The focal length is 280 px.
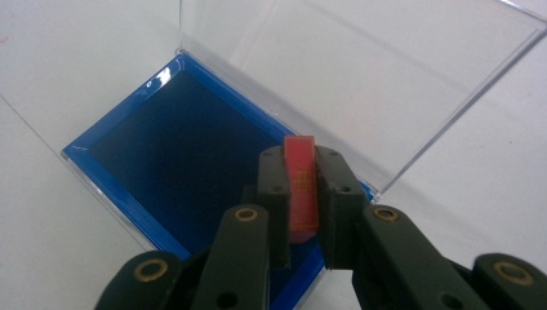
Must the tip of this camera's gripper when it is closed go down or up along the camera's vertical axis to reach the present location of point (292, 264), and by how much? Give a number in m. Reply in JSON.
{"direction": "down", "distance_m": 0.041}

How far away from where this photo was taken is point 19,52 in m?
0.185

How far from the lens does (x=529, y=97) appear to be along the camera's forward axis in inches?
6.74

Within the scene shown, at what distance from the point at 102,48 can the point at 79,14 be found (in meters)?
0.039

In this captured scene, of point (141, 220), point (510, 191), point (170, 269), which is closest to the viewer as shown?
point (170, 269)

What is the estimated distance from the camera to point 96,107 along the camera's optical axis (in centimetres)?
16.8

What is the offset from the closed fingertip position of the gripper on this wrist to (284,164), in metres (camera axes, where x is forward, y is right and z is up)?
(-0.019, -0.005, 0.003)

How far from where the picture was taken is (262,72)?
0.584ft

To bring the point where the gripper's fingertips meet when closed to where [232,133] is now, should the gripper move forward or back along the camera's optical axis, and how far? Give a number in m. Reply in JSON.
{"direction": "forward", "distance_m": 0.032}

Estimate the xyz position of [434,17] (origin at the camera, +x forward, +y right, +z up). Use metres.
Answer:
(0.196, 0.113, 0.096)

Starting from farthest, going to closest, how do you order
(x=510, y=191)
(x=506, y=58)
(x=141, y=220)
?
(x=506, y=58) > (x=510, y=191) > (x=141, y=220)

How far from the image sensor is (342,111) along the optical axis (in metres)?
0.167

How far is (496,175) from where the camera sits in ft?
0.498

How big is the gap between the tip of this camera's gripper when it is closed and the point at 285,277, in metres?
0.046

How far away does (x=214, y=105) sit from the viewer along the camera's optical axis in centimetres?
15.1

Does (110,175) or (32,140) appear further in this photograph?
(32,140)

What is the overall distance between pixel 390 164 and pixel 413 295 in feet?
0.383

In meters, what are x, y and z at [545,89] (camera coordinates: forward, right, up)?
(0.173, 0.169, 0.040)

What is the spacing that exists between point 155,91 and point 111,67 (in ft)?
0.169

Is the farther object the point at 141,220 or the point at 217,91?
the point at 217,91

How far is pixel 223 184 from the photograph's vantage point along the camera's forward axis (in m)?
0.134

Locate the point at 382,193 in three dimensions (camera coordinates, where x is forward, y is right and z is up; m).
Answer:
(0.148, 0.058, -0.020)

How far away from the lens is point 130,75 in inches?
6.99

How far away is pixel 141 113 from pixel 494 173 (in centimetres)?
19.4

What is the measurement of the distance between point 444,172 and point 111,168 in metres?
0.174

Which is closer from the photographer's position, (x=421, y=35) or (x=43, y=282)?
(x=43, y=282)

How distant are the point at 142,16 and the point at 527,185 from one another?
26.0cm
